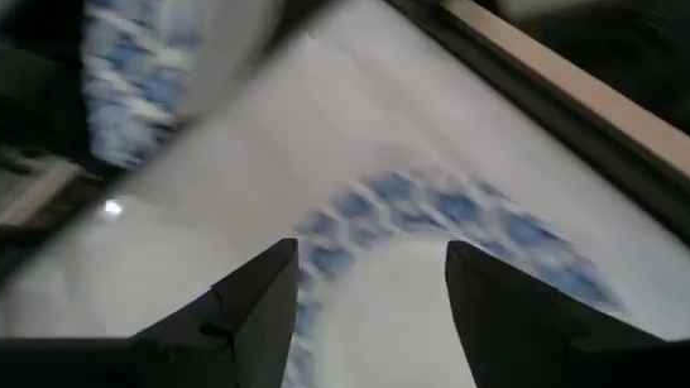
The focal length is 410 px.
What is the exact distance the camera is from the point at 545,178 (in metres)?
0.262

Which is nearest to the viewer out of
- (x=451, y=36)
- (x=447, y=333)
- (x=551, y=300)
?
(x=551, y=300)

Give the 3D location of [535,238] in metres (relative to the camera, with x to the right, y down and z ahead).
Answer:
(0.093, 0.022, 0.200)

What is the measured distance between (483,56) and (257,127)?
0.239m

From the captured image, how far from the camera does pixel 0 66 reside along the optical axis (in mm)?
390

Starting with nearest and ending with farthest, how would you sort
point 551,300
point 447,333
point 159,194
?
1. point 551,300
2. point 447,333
3. point 159,194

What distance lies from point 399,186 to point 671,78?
17.20 inches

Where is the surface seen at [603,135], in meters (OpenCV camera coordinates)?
(0.152, -0.034, 0.240)

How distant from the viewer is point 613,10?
56.3cm

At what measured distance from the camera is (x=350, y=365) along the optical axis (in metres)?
0.240

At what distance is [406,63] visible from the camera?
367 millimetres

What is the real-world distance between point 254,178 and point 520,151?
9.60 inches

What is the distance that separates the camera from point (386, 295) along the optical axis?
25.3 cm

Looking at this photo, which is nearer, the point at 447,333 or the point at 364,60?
the point at 447,333

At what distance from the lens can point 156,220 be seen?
0.445 meters

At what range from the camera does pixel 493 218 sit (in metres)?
0.219

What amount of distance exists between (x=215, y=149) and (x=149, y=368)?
442 millimetres

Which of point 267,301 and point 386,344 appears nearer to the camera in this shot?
point 267,301

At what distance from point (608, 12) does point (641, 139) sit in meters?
0.456

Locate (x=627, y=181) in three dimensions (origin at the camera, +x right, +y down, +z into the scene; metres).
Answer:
(0.158, -0.007, 0.228)

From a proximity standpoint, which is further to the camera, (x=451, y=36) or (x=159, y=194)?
(x=159, y=194)

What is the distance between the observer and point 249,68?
46.6 centimetres

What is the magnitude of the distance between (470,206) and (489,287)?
157 mm
